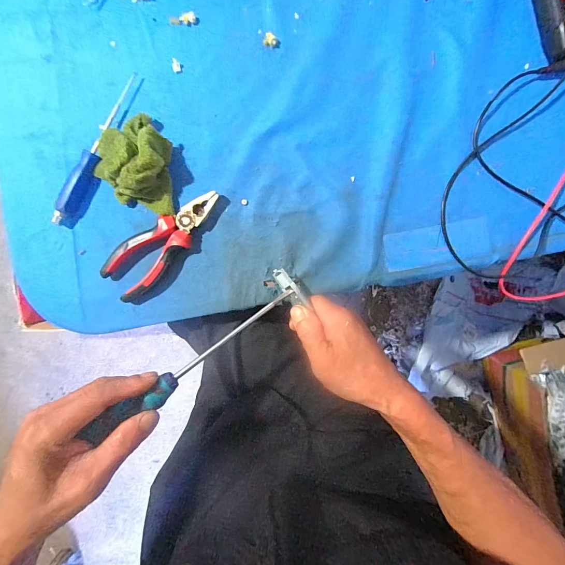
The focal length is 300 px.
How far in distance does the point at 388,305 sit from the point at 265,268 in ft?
2.360

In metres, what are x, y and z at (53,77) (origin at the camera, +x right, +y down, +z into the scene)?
(-0.272, -0.243, 0.339)

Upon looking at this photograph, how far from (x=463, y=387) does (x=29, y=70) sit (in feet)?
3.843

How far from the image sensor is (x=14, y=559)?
0.230m

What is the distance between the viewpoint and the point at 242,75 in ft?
1.083

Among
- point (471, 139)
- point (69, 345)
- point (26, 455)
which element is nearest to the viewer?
point (26, 455)

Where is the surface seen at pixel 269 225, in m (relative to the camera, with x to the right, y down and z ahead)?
(-0.015, -0.066, 0.338)

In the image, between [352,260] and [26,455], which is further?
[352,260]

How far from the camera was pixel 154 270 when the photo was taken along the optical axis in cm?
32.8

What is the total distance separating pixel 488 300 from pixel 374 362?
81.0 centimetres

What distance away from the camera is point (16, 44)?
1.107ft

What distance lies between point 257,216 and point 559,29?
14.21 inches

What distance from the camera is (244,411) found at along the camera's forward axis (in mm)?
399

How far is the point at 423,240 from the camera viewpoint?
33.4 centimetres

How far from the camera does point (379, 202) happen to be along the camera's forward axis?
325mm

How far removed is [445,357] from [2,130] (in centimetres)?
101.6

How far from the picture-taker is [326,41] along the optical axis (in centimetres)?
32.3

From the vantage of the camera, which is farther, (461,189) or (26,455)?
(461,189)

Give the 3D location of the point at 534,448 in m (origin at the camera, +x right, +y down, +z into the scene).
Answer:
(0.601, 0.393, 0.745)

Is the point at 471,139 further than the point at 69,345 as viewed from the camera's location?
No

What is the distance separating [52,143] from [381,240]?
1.325ft

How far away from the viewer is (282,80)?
328mm

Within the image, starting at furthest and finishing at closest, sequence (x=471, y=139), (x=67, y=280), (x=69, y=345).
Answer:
(x=69, y=345) → (x=67, y=280) → (x=471, y=139)
